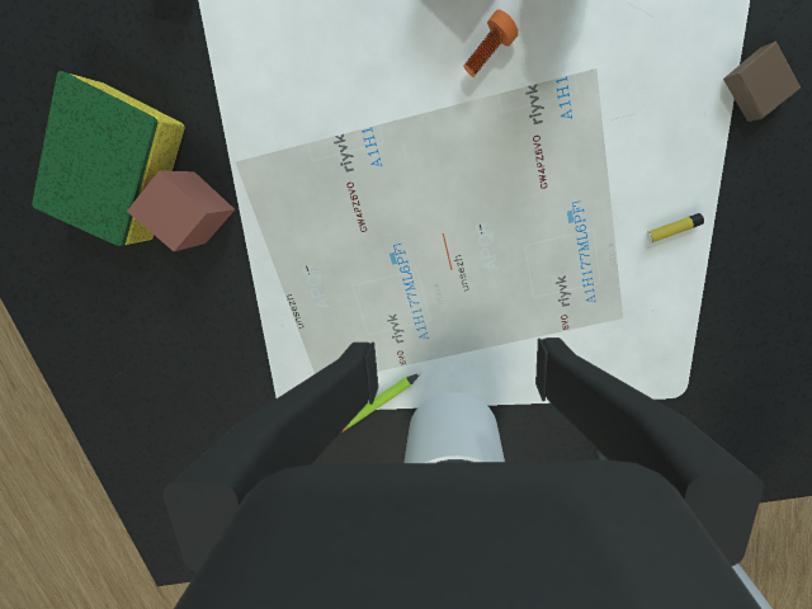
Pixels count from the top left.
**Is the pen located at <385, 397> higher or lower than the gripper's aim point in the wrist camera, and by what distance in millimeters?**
122 mm down

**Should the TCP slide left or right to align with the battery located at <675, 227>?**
right

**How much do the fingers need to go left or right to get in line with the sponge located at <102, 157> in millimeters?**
258 mm to the left

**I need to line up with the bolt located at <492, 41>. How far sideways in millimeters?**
27 mm to the right

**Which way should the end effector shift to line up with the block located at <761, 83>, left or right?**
right

